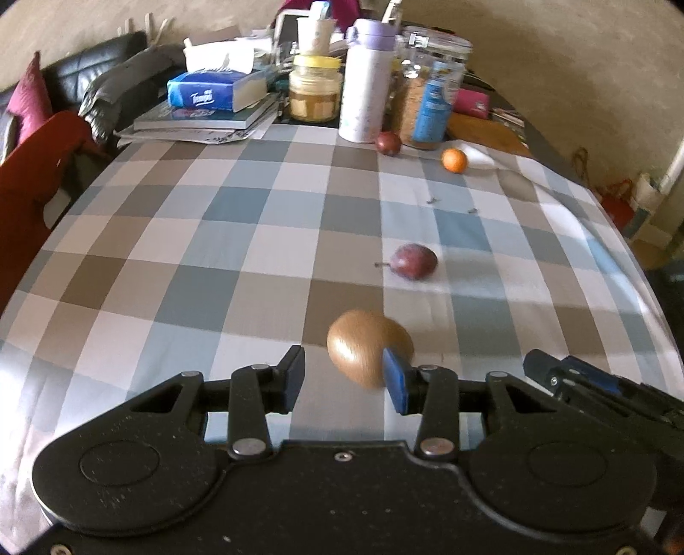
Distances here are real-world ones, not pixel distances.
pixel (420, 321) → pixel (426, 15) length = 152.9 cm
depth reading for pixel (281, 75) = 60.6 cm
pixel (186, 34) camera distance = 113.7 cm
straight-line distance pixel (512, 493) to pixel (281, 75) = 77.1 cm
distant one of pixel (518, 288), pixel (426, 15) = pixel (426, 15)
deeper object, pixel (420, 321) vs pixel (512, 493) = pixel (420, 321)
